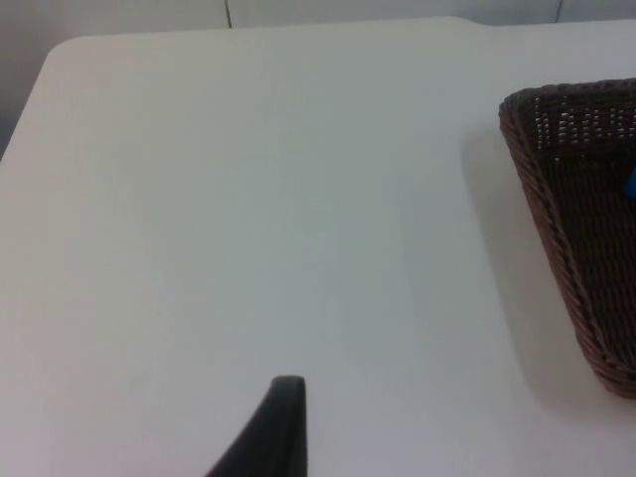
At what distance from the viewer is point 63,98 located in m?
0.67

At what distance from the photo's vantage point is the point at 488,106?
63.1 centimetres

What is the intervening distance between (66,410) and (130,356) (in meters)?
0.06

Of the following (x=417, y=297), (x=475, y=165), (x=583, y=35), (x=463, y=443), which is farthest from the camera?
(x=583, y=35)

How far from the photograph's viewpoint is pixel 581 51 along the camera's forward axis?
0.69 meters

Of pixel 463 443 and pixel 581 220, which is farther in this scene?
pixel 581 220

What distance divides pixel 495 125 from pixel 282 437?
0.55 metres

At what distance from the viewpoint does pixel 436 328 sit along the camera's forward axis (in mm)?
459

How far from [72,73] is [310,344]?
45.6cm

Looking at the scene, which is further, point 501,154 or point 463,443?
point 501,154

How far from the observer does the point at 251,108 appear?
0.64m

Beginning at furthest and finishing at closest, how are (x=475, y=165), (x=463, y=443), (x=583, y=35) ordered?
(x=583, y=35), (x=475, y=165), (x=463, y=443)

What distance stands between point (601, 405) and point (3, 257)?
0.48 metres

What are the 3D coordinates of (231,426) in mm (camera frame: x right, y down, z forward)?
(-61, 120, 414)

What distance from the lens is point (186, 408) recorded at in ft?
1.39

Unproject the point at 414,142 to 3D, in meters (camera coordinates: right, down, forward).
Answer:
(0.091, -0.105, 0.599)

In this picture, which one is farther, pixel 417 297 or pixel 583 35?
pixel 583 35

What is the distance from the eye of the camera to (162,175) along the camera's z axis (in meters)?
0.58

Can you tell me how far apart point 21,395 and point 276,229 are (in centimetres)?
23.1

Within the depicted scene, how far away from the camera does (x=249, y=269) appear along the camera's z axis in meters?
0.50

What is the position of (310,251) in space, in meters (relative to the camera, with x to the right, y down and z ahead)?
(-0.010, 0.002, 0.512)

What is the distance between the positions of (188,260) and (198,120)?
189 millimetres

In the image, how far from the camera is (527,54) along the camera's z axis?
69.1cm
